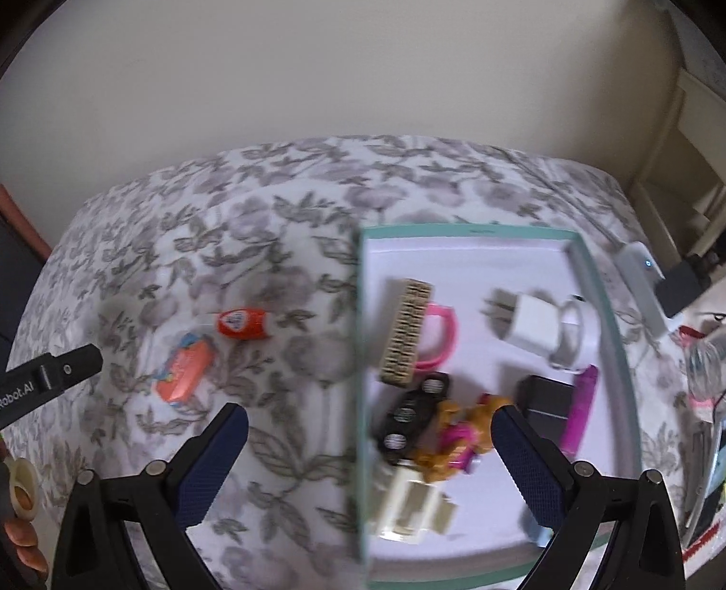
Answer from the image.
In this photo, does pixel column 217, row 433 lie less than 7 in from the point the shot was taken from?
yes
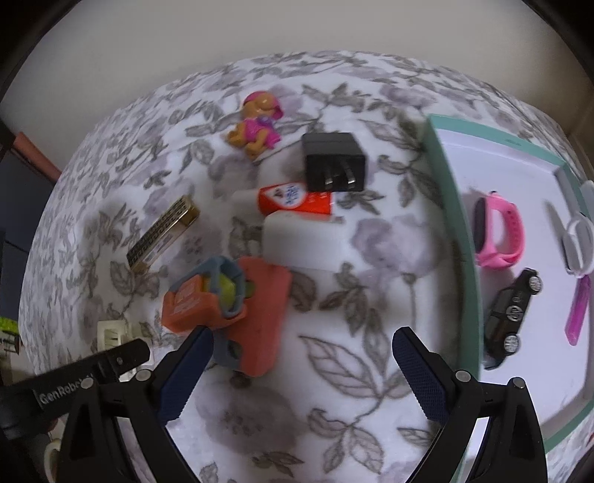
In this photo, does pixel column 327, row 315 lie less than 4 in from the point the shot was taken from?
no
